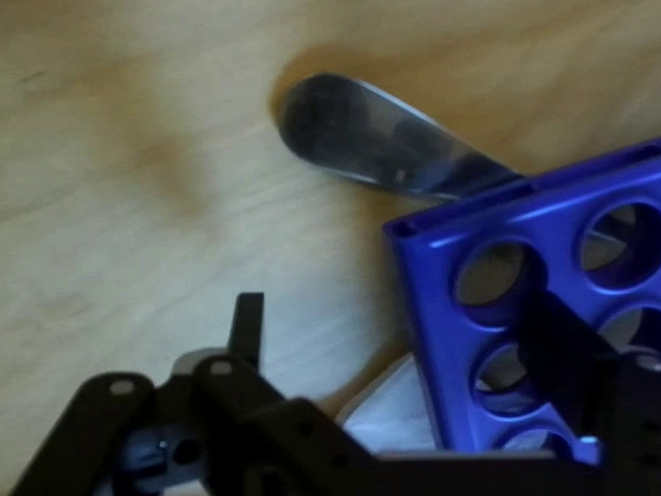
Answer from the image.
- What depth would a depth sensor at the camera report for pixel 445,11? A rough figure will do. Write numbers in words.
- Fifteen centimetres.
- Give me the range from the camera to the utensil @ 385,139. A rough figure will do. Write numbers in words.
- Sixteen centimetres.
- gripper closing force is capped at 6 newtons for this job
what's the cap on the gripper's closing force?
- 6 newtons
- Does pixel 74,475 or pixel 327,93 sit farther from the camera?
- Pixel 327,93.
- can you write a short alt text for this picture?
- a robot gripper reaches over a holed rack lying on top of a shiny metal utensil on a wooden surface.
- Which lies at the greater depth: pixel 57,149 or pixel 320,222?
- Pixel 320,222.
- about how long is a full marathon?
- about 42 kilometres
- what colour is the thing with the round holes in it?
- blue, a bit purplish
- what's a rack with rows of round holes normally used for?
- it's normally used to hold tubes or vials upright.
